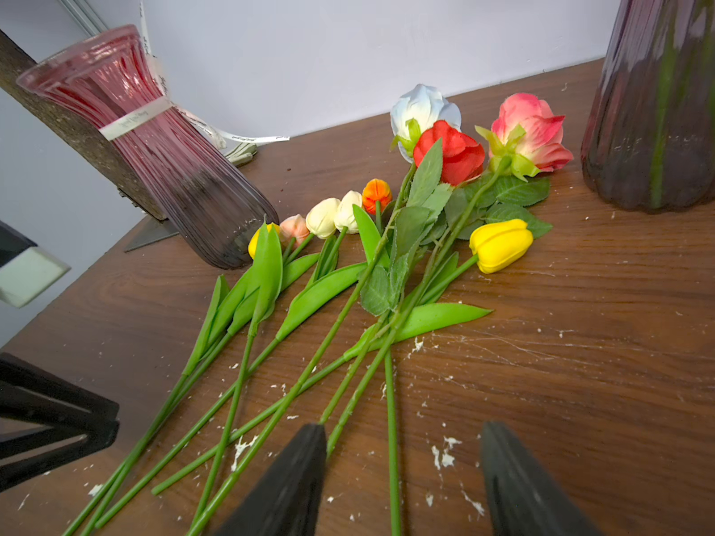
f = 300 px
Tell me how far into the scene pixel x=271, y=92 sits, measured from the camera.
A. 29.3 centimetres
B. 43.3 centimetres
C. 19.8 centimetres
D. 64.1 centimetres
D.
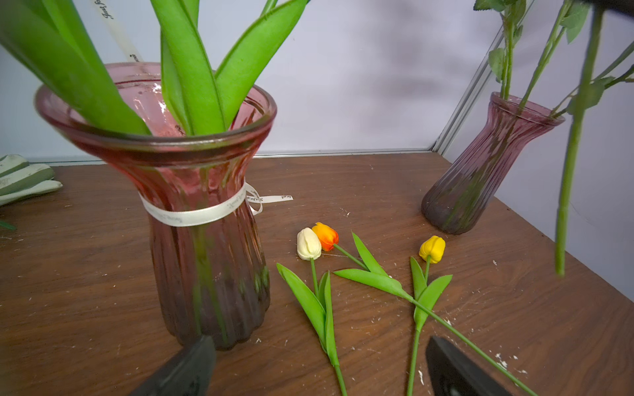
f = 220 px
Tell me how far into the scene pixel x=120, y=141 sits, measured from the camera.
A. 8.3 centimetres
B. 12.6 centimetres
A.
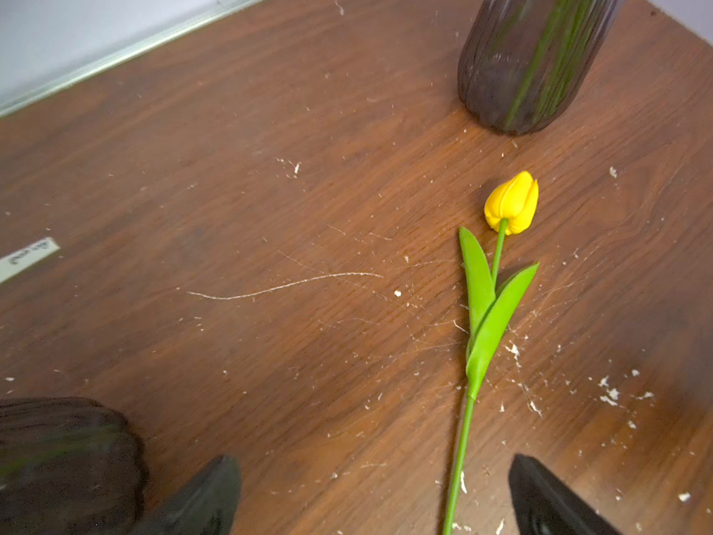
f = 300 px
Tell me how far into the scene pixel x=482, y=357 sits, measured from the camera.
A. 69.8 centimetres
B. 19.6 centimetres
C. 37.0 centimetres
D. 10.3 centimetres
B.
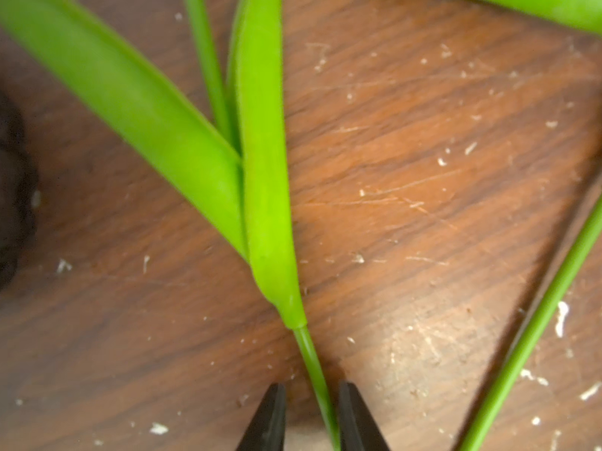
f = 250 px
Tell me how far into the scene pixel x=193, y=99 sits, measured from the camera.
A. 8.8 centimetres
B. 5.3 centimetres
A.
